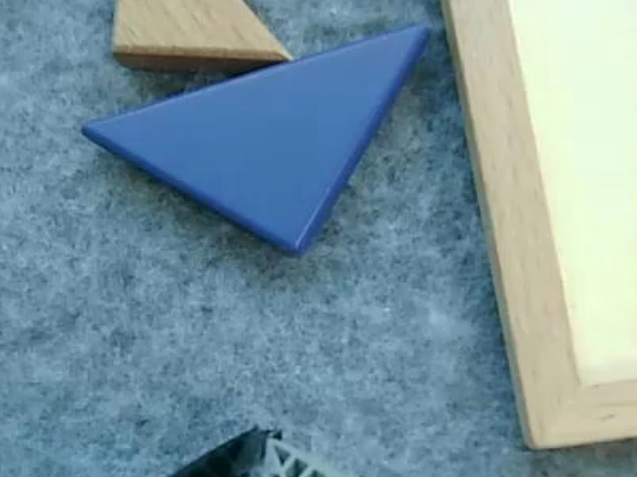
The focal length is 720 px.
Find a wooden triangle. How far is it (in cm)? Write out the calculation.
Pixel: (182, 18)
Opposite edges: (114, 15), (261, 19)
Size in the image = √((261 - 114)² + (19 - 15)²) = 147 px
Physical size ≈ 2.7 cm
Depth = focal length · physical size / size in the image = 720 · 2.7 / 147 = 13.2 cm
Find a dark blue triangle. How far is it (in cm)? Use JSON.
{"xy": [269, 137], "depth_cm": 12.7}
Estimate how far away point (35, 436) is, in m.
0.138
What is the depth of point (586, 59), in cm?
12.7
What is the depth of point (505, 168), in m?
0.125
